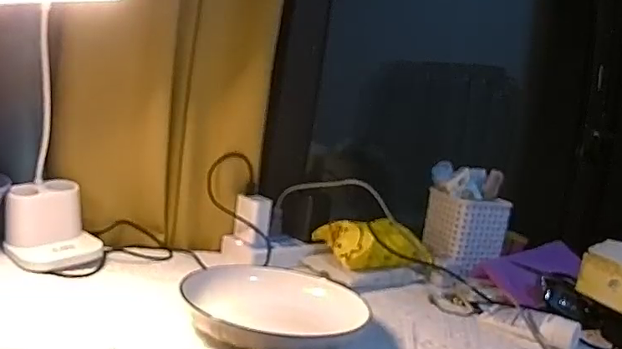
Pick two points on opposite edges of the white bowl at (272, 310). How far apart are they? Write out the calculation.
True span ≈ 17.1 cm
Edges: (181, 294), (362, 327)
Span in the image = √((362 − 181)² + (327 − 294)²) = 184 px
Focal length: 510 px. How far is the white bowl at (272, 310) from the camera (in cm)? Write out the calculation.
Depth = focal length × true span ÷ span in the image = 510 × 17.1 ÷ 184 = 47.4 cm
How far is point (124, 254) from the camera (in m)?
0.622
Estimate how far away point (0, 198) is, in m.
0.517
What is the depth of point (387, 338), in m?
0.479
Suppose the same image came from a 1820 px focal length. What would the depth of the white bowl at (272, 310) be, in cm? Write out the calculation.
Depth = focal length × true span ÷ span in the image = 1820 × 17.1 ÷ 184 = 169.1 cm
